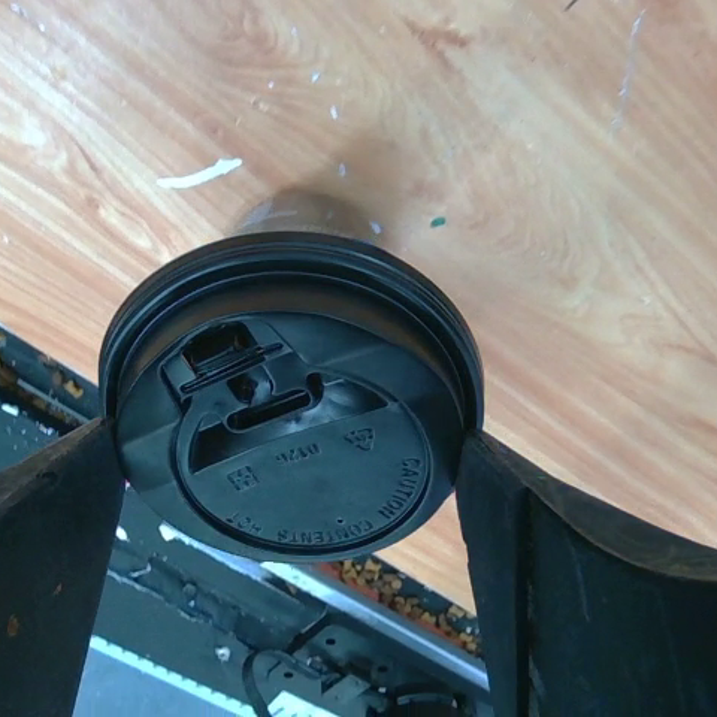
What depth does the camera see the black lid near (292, 359) at?
1) 1.2 cm
2) 5.7 cm
3) 2.6 cm
4) 12.3 cm
Answer:
4
How wide should I open the fingers to get around the black lid near (292, 359)?
1) 5.1 cm
2) 8.0 cm
3) 3.2 cm
4) 2.0 cm
Answer:
2
